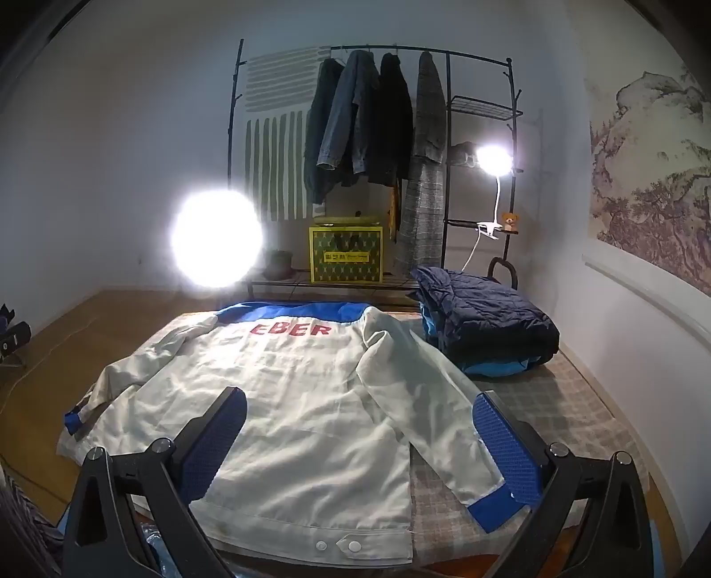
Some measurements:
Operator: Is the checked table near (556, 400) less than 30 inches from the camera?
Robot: Yes
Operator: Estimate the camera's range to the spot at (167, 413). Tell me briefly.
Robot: About 15.8 inches.
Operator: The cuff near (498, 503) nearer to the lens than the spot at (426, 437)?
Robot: Yes
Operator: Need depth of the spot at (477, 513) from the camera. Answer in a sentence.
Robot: The spot at (477, 513) sits about 10.0 inches away.
